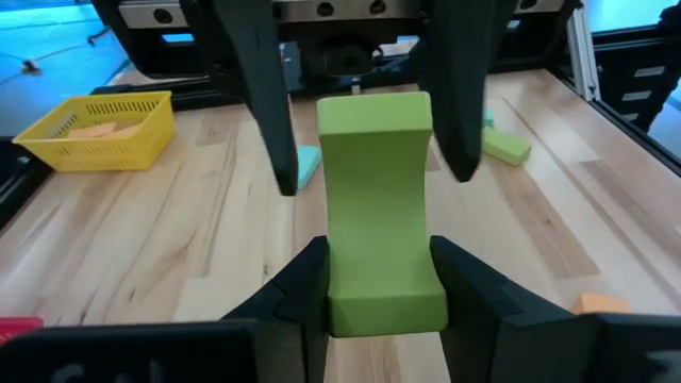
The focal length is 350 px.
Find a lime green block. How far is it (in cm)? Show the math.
Location: (386, 292)
Edge pixels: (374, 94), (389, 333)
Apparent size = √((389 - 374)² + (333 - 94)²) = 239 px
Actual size ≈ 6.4 cm
Depth = focal length × actual size / apparent size = 350 × 6.4 / 239 = 9.4 cm
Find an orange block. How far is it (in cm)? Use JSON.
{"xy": [592, 302], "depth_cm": 23.2}
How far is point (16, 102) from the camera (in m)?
2.417
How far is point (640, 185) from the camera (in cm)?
34.9
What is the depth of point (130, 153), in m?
0.413
